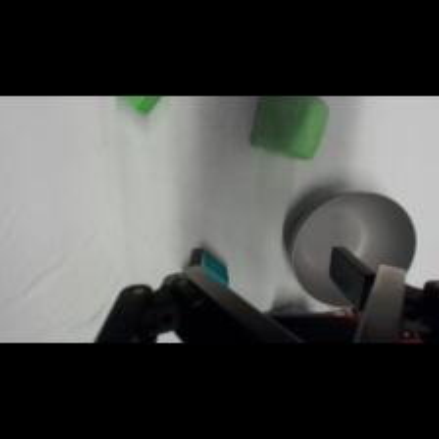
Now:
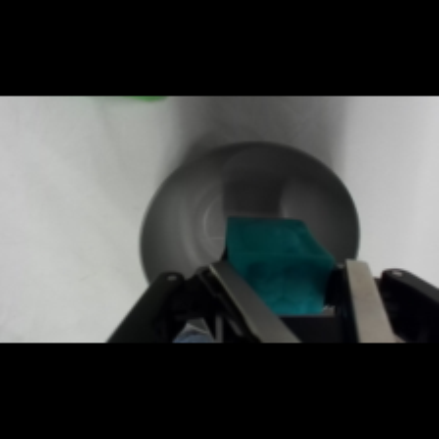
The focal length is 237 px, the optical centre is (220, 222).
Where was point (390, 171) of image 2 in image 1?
[423, 217]
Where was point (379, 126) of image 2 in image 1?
[419, 192]
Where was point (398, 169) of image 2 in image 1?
[427, 217]
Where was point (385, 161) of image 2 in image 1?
[420, 211]
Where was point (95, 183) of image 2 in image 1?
[252, 199]
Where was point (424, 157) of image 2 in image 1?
out of view
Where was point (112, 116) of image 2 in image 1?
[275, 164]
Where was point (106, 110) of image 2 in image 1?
[273, 161]
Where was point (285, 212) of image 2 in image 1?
[362, 232]
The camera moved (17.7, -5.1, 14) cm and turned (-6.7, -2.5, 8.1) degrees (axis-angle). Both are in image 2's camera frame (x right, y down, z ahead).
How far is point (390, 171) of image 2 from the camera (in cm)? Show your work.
Match in image 1: (423, 217)
Lens distortion: small
With the camera's turn undone = (423, 217) rotated by (6.7, 2.5, -8.1) degrees = (440, 157)
Shift in x = 440 - 390 = 50 px
Pixels from centre = 440 - 220 = 220 px
Depth = (focal length · move right - pixels from centre · move ahead) / shift = (237 · 17.7 - 220 · 14) / 50 = (4194.9 - 3080) / 50 = 1114.9 / 50 = 22.3 cm
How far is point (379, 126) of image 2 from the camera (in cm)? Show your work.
Match in image 1: (419, 192)
Lens distortion: small
With the camera's turn undone = (419, 192) rotated by (6.7, 2.5, -8.1) degrees = (435, 131)
Shift in x = 435 - 379 = 56 px
Pixels from centre = 435 - 220 = 215 px
Depth = (focal length · move right - pixels from centre · move ahead) / shift = (237 · 17.7 - 215 · 14) / 56 = (4194.9 - 3010) / 56 = 1184.9 / 56 = 21.2 cm
